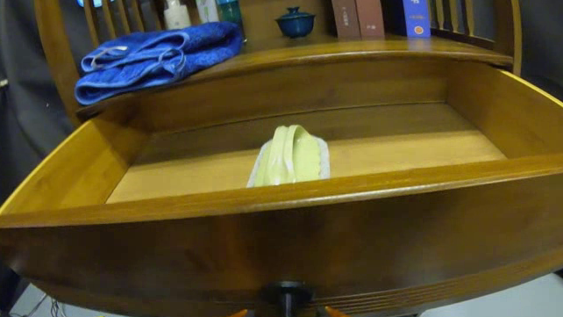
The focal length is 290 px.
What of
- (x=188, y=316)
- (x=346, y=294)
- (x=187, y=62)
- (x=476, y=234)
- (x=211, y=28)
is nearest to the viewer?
(x=476, y=234)

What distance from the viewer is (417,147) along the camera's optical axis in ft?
1.005

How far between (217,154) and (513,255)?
33.6 cm

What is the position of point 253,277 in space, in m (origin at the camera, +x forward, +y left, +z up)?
(0.123, 0.013, -0.063)

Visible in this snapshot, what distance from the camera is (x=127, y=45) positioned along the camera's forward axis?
1.060 ft

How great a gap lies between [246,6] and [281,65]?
0.381m

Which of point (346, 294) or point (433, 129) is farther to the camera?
point (433, 129)

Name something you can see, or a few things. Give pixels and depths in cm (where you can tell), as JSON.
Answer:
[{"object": "countertop", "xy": [335, 53], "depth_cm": 25.9}, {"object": "drawer", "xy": [317, 226], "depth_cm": 10.5}, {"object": "small white pump bottle", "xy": [174, 8], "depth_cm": 43.2}, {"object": "blue towel", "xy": [154, 60], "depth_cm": 27.2}, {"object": "little dark blue lidded pot", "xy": [295, 22], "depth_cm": 43.6}, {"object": "pale yellow-green folded cloth", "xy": [291, 156]}]

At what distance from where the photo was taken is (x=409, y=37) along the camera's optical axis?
37.5 cm

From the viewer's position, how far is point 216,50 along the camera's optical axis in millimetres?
325

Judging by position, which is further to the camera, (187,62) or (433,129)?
(433,129)

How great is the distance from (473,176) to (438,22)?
0.444m

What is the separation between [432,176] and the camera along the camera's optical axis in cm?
9.8

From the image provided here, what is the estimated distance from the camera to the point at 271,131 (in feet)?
1.284

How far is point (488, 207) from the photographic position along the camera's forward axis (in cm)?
9.7

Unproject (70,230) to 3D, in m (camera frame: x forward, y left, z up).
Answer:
(0.116, 0.111, -0.038)

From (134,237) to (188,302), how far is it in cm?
6.3

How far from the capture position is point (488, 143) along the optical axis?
289mm
